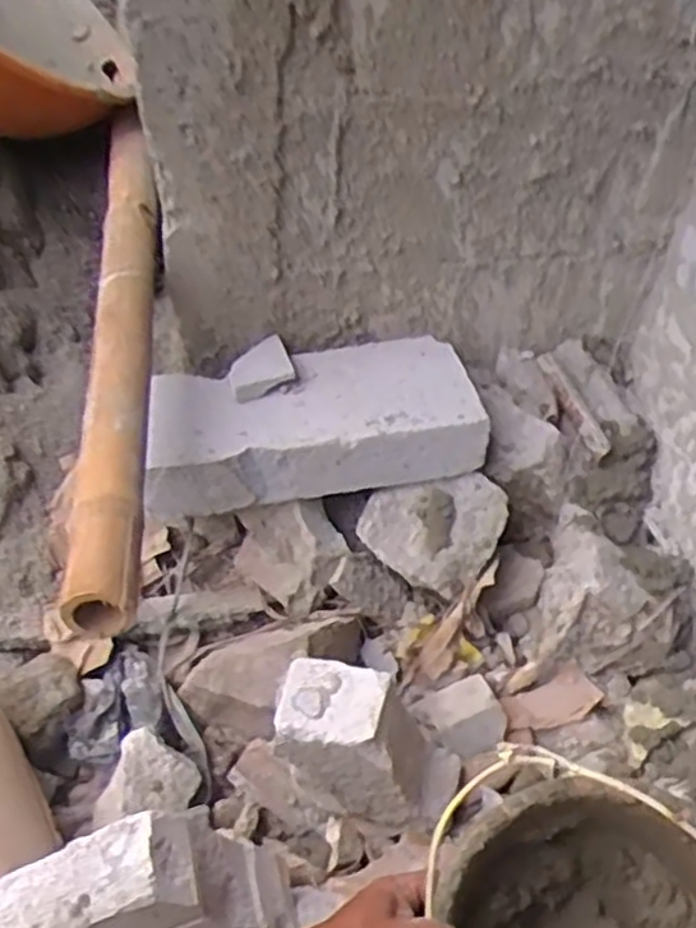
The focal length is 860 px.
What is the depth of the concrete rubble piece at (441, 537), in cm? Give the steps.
Edge pixels: (373, 494), (482, 570)
Real size ≈ 16.1 cm
Size in pixels = √((482 − 373)² + (570 − 494)²) = 133 px
Depth = focal length × real size / size in pixels = 860 × 16.1 / 133 = 104.1 cm
